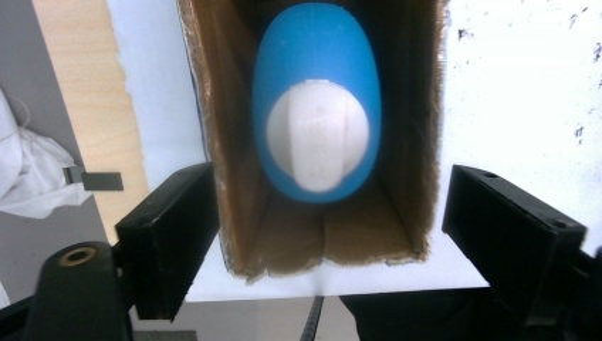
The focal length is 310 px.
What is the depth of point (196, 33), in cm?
11.9
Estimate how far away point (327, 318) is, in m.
1.13
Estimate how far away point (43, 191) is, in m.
1.00
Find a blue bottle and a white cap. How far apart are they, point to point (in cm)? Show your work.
Blue bottle: at (317, 88), depth ≈ 9.2 cm
White cap: at (318, 130), depth ≈ 8.9 cm
Offset across the image ≈ 1.3 cm
Depth offset = 9.2 − 8.9 = 0.3 cm
Distance = √(offset across the image² + depth offset²) = √(1.3² + 0.3²) = 1.3 cm
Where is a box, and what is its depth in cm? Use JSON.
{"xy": [283, 233], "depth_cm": 17.3}
